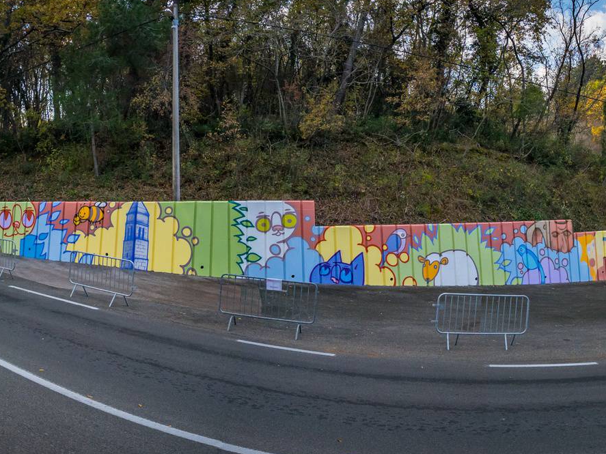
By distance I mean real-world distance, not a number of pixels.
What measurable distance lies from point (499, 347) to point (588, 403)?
11.2ft

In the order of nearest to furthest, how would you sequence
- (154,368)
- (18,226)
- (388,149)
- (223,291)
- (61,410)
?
(61,410)
(154,368)
(223,291)
(18,226)
(388,149)

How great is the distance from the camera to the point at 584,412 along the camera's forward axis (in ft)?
26.8

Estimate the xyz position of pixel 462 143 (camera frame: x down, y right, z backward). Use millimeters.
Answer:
(-4365, 8358, -30637)

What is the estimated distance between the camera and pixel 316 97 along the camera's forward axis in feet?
99.2

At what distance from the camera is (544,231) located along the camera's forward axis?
19785 millimetres

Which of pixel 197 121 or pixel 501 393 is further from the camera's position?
pixel 197 121

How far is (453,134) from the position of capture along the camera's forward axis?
30928 millimetres

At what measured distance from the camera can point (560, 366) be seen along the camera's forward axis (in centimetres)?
1058

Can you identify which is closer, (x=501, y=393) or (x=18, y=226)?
(x=501, y=393)

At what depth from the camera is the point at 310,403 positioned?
28.2 feet

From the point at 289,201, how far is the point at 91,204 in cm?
745

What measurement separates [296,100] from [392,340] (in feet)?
68.3

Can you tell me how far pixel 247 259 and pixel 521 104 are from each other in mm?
20122

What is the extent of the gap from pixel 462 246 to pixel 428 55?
543 inches

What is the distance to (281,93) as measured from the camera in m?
30.3

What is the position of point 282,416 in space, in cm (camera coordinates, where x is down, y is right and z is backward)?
(239, -21, -813)

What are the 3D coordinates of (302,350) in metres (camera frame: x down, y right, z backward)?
(2.23, 0.05, -11.49)

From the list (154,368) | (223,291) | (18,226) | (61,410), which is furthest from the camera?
(18,226)

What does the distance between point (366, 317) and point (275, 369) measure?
482 cm

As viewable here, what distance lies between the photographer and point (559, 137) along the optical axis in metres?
33.3

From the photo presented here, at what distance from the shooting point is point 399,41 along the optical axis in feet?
102
